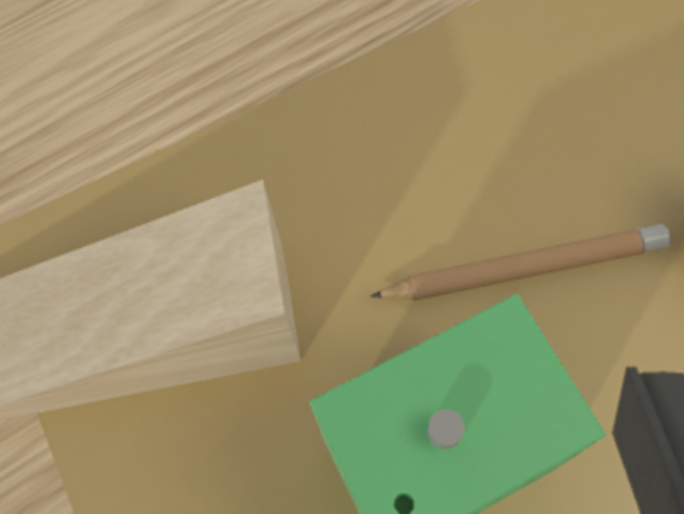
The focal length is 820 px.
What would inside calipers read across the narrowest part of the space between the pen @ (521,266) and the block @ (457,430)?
roughly 2.6 cm

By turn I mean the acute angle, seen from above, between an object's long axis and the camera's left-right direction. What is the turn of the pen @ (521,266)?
roughly 11 deg

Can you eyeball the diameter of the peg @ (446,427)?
roughly 0.9 cm

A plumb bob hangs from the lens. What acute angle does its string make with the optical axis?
roughly 21 deg

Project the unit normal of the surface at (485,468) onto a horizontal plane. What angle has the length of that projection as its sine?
roughly 0 deg

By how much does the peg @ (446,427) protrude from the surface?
roughly 0.7 cm

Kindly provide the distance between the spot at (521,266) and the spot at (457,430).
roughly 11.0 cm

